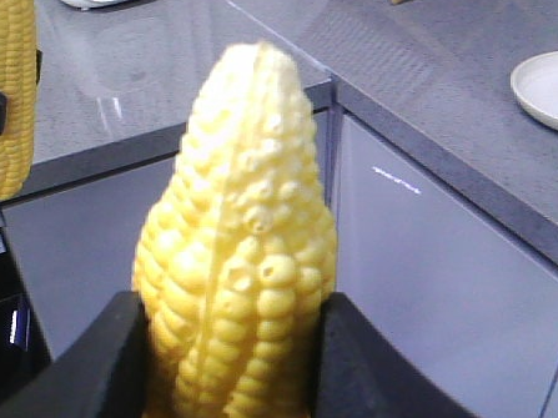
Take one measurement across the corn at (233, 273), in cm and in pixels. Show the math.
Physical size ≈ 3.7 cm
Edge pixels: (134, 269), (334, 278)
Size in the image = √((334 − 134)² + (278 − 269)²) = 200 px
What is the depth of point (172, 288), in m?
0.105
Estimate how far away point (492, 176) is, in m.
0.672
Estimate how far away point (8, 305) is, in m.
0.905
